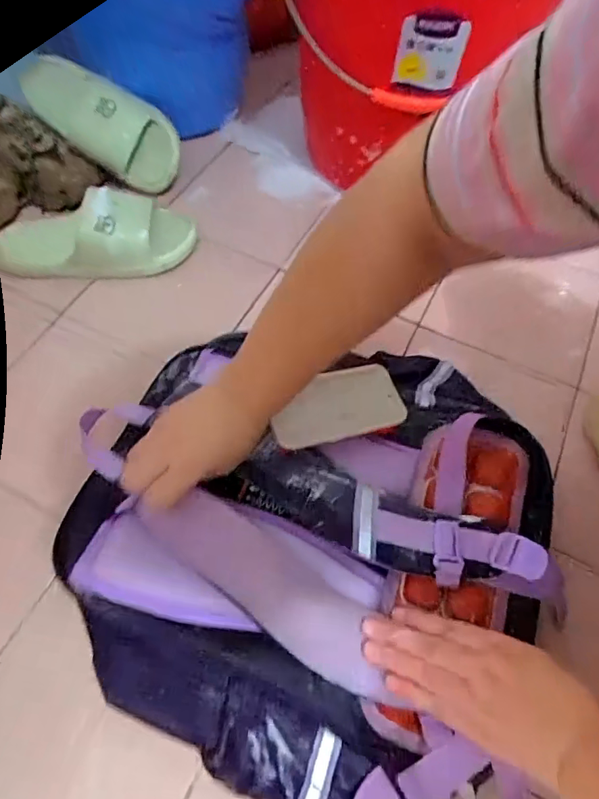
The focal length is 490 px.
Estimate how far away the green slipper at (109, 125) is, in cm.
69.0
